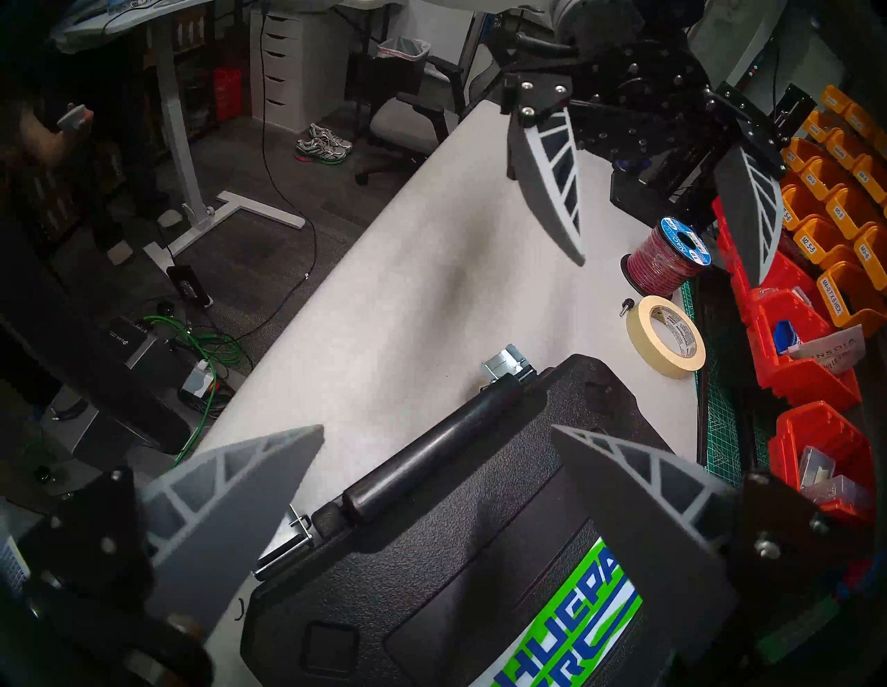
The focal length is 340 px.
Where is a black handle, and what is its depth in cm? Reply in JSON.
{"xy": [368, 497], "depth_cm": 14.8}
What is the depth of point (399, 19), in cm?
173.5
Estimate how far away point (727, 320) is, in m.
0.502
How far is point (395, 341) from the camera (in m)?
0.321
